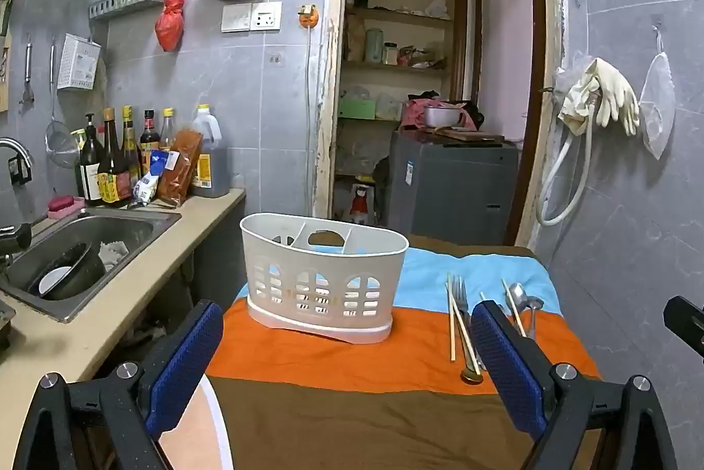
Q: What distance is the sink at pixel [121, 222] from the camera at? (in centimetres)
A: approx. 66.0 cm
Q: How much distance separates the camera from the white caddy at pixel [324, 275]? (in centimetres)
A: approx. 32.3 cm
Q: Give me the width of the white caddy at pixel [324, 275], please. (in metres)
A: approx. 0.176 m
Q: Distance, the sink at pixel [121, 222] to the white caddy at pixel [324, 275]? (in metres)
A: approx. 0.644 m
